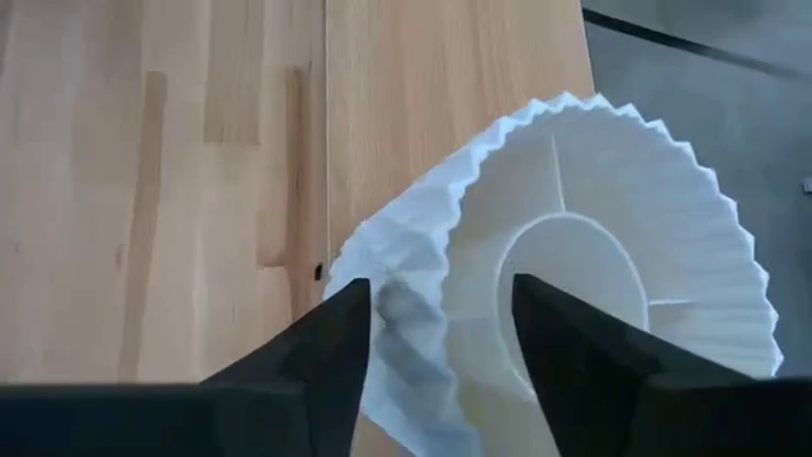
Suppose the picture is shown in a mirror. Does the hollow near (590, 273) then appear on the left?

Yes

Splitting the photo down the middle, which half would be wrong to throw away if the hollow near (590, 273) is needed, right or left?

Right

